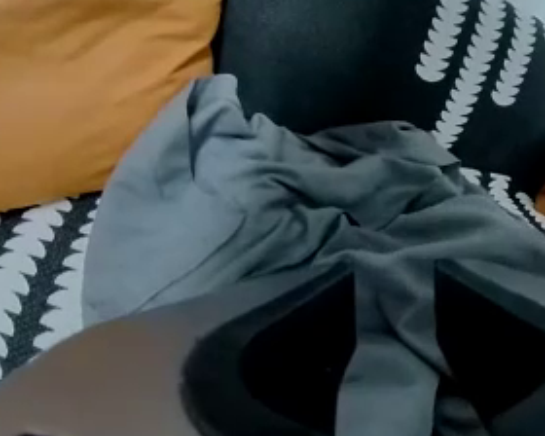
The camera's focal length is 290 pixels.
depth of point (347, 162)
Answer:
It's roughly 36.7 cm from the lens.
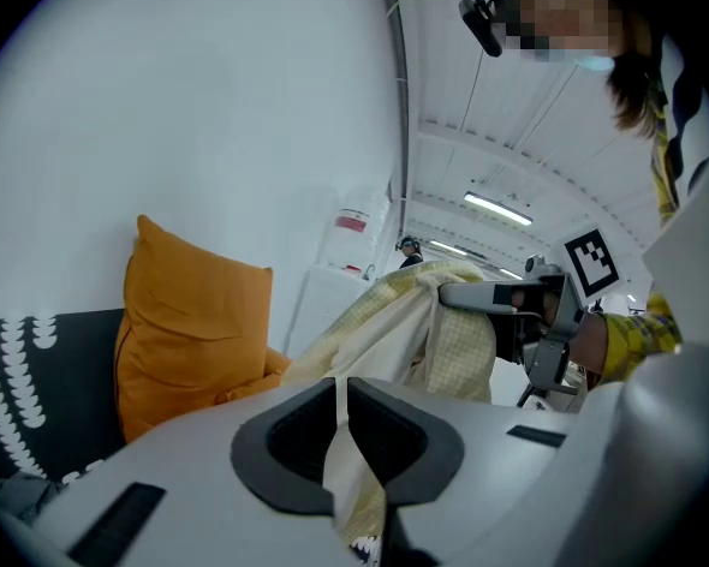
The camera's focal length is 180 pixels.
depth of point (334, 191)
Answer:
It's roughly 92.4 cm from the lens.
